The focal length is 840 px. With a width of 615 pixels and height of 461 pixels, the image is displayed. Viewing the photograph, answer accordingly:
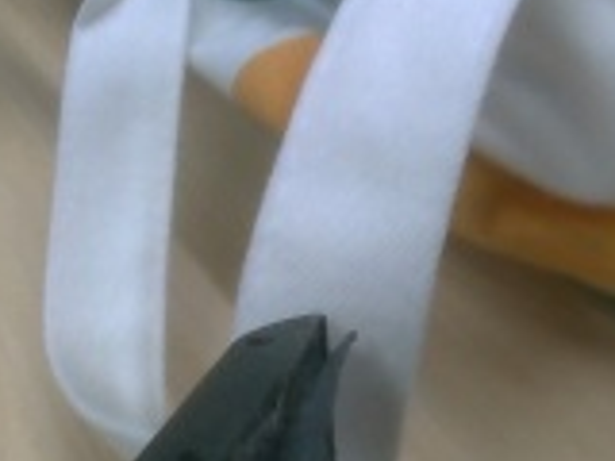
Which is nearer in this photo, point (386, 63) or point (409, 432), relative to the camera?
point (386, 63)

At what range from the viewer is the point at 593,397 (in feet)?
0.611

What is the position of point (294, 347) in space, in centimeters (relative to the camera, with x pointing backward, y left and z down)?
(-9.0, 0.1, 1.2)

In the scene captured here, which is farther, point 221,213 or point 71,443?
point 221,213

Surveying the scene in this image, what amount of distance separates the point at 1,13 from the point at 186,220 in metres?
0.110

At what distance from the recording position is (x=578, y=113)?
0.135m

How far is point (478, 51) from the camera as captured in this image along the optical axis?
0.366 ft

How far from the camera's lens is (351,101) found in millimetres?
97

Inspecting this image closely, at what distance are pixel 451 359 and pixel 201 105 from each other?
0.367 feet

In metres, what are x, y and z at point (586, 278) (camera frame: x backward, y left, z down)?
(-0.162, -0.056, 0.009)

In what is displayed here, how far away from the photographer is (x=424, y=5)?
11.6 cm

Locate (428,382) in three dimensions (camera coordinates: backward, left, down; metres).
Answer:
(-0.194, -0.029, 0.036)

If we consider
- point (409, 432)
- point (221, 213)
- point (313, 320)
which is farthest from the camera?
point (221, 213)

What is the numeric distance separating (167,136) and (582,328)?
0.348 feet

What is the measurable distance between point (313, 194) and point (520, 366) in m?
0.113

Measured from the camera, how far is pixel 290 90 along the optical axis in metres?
0.169

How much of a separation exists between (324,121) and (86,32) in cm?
10.9

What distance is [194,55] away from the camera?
0.194m

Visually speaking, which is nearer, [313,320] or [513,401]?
[313,320]

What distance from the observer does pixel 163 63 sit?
191 millimetres

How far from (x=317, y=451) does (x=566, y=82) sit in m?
0.078

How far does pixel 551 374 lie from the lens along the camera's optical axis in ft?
0.629

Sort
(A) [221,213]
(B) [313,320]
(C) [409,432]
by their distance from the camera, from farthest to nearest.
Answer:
(A) [221,213] > (C) [409,432] > (B) [313,320]
